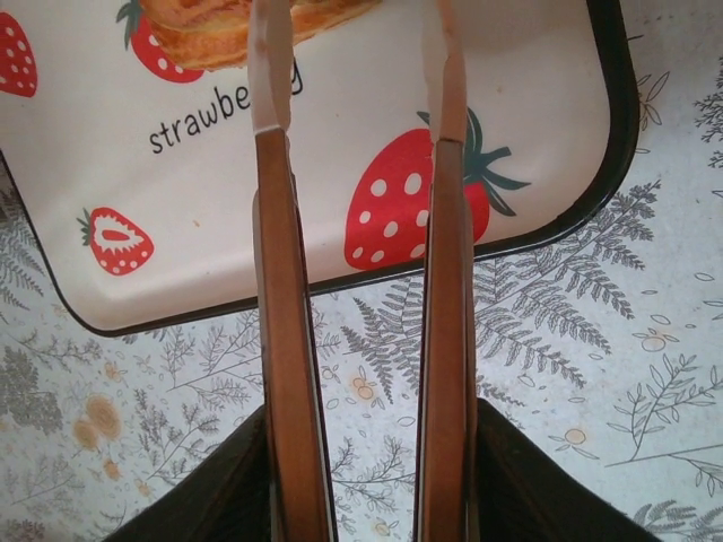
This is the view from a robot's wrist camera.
left or right of the jaws: the tray at column 133, row 181
1) left
2) right
1)
Distance from the jaw tips to the tray at column 133, row 181 along the approach axis?
1) 192 millimeters
2) 113 millimeters
1)
